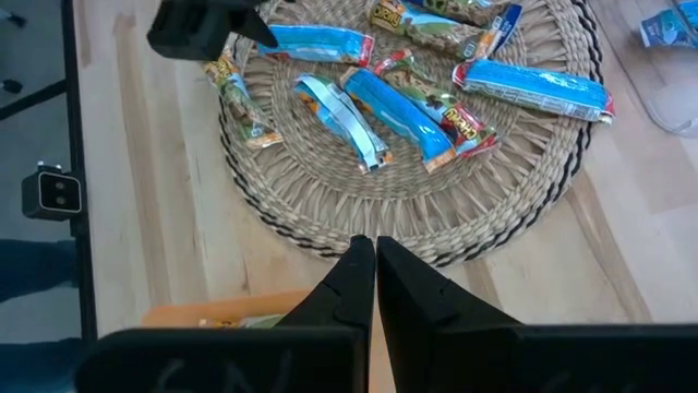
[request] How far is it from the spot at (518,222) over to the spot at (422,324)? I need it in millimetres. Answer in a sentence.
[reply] Taking depth into account, the spot at (518,222) and the spot at (422,324) are 265 millimetres apart.
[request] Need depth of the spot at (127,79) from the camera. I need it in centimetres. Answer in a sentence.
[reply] Relative to the camera, the spot at (127,79) sits at a depth of 44.4 centimetres.
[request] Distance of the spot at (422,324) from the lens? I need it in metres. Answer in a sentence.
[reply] The spot at (422,324) has a depth from the camera of 0.065 metres.
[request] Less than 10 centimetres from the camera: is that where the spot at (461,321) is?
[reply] yes
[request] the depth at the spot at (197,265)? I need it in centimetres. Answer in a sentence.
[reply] The z-distance from the camera to the spot at (197,265) is 36.6 centimetres.
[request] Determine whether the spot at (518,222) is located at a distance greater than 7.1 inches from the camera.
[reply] yes
